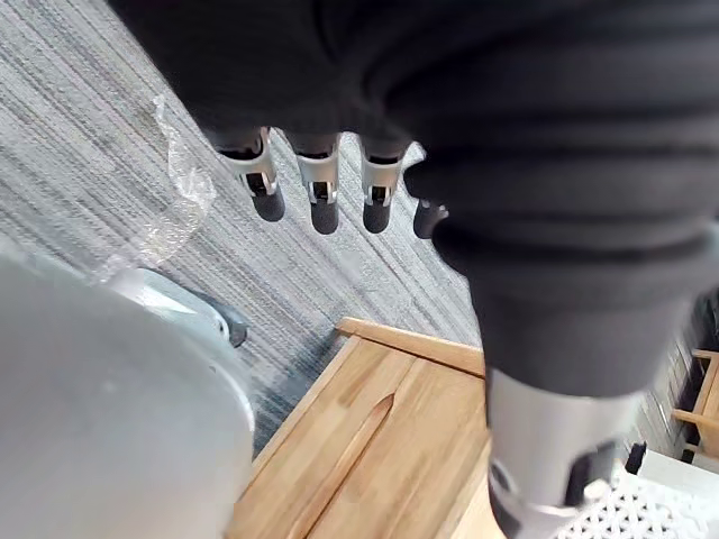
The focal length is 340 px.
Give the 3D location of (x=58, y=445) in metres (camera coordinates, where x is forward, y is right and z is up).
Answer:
(0.102, -0.094, -0.051)

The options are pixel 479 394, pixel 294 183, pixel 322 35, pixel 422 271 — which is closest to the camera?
pixel 322 35

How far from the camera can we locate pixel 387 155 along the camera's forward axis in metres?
0.148

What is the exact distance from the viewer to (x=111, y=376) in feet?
0.399

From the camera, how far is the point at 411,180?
6.7 cm

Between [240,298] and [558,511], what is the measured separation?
22.04 inches

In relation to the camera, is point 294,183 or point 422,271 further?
point 422,271

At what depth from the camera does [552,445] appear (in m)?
0.062

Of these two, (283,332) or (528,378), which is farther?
(283,332)

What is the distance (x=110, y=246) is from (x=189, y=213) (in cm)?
11.2

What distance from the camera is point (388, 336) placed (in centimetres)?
51.1

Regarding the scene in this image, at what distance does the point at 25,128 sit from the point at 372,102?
58.1cm

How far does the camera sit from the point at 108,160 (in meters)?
0.466

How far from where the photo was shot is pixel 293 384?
629 mm

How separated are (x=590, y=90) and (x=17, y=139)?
61.8 cm

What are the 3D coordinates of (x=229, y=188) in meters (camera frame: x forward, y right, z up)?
(0.549, -0.223, 0.149)

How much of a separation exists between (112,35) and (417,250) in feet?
2.036

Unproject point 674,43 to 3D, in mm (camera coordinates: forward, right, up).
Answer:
(34, 32, 25)

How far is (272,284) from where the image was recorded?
0.596 metres

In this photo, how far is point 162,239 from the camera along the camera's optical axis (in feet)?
1.656

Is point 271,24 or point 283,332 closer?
point 271,24

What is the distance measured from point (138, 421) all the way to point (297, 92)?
120 mm

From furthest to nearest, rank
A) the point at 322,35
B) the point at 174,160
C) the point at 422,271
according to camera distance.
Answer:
1. the point at 422,271
2. the point at 174,160
3. the point at 322,35
